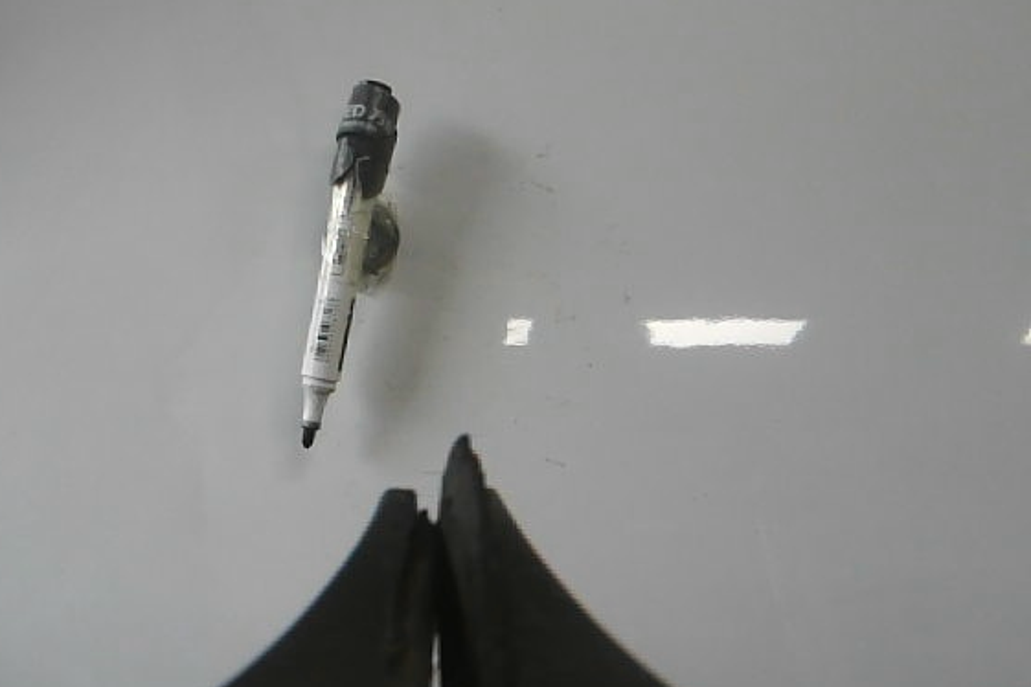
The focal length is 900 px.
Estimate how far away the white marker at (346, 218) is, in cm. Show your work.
Actual size ≈ 12.3 cm
Endpoints: (303, 408), (378, 83)
Size in the image = √((378 − 303)² + (408 − 83)²) = 334 px
Distance = focal length × actual size ÷ size in the image = 900 × 12.3 ÷ 334 = 33.1 cm
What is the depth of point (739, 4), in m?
0.361
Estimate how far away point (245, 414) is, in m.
0.352
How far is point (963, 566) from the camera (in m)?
0.339
